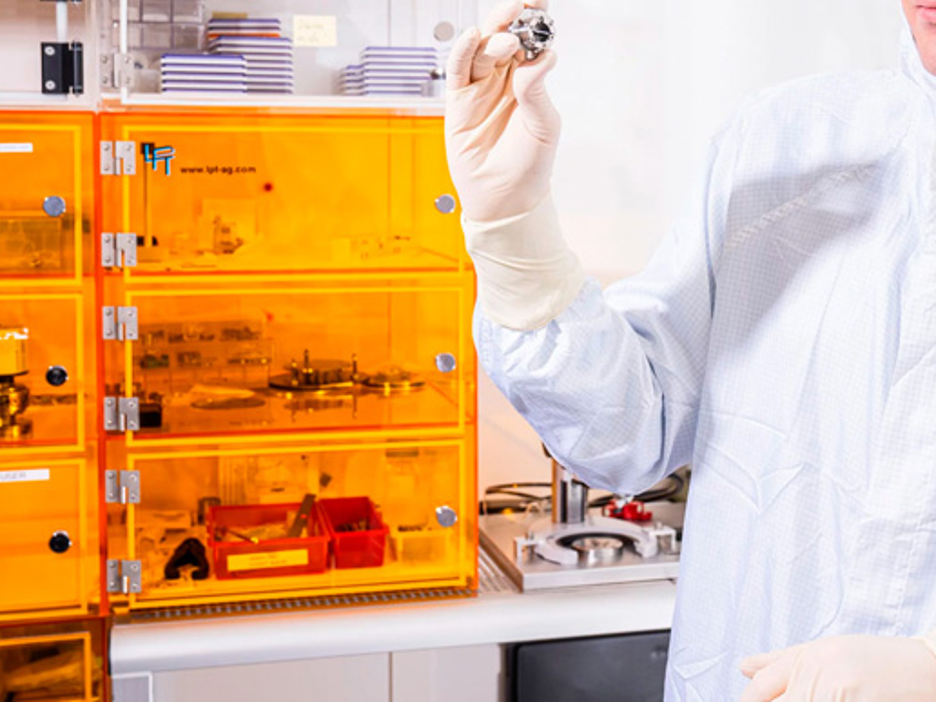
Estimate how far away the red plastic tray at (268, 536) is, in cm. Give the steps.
Edge pixels: (208, 543), (329, 537)
Actual size ≈ 22.3 cm
Apparent size = √((329 - 208)² + (543 - 537)²) = 121 px
Focal length ≈ 1310 px
Distance from the camera = focal length · actual size / apparent size = 1310 · 22.3 / 121 = 241.4 cm
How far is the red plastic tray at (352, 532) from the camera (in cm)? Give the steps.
Edge pixels: (352, 497), (352, 569)
Actual size ≈ 13.5 cm
Apparent size = 569 - 497 = 72 px
Distance from the camera = focal length · actual size / apparent size = 1310 · 13.5 / 72 = 245.6 cm
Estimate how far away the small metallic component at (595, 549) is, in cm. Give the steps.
Edge pixels: (571, 543), (628, 542)
Actual size ≈ 11.1 cm
Apparent size = √((628 - 571)² + (543 - 542)²) = 57 px
Distance from the camera = focal length · actual size / apparent size = 1310 · 11.1 / 57 = 255.1 cm
